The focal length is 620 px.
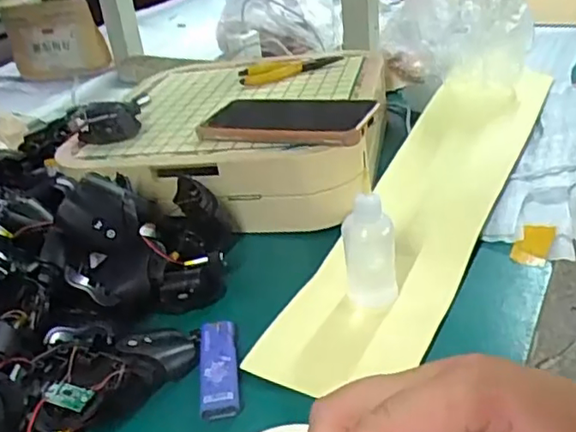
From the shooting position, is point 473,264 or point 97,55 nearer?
point 473,264

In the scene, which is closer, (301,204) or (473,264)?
(473,264)

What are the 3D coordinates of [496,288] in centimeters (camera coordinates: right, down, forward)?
(15.4, 5.4, 45.5)

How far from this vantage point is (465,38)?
64.5cm

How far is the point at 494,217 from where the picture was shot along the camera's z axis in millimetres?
515

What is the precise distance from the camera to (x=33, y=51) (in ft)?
3.328

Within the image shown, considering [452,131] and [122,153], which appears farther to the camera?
[452,131]

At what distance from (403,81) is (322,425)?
1.886 ft

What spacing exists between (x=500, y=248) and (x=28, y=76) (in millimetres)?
880

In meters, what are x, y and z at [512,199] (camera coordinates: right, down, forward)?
(0.197, -0.015, 0.541)

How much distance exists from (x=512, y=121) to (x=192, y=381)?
0.467m

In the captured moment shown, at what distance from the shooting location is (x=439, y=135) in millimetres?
614

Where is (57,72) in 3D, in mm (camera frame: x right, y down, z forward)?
(-386, -241, 1031)

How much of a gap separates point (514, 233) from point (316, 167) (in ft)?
0.558

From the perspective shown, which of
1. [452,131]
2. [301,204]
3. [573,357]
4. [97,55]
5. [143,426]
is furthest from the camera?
[573,357]

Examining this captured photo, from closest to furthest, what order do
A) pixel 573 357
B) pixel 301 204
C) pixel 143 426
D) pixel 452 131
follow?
1. pixel 143 426
2. pixel 301 204
3. pixel 452 131
4. pixel 573 357

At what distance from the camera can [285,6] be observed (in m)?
0.884

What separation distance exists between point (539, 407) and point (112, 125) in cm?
48.8

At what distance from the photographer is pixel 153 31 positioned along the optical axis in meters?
1.110

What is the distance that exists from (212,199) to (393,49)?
1.168 ft

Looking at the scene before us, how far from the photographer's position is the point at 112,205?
45.8 cm

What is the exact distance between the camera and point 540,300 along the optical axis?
43.8 cm

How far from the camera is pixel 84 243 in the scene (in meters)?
0.463
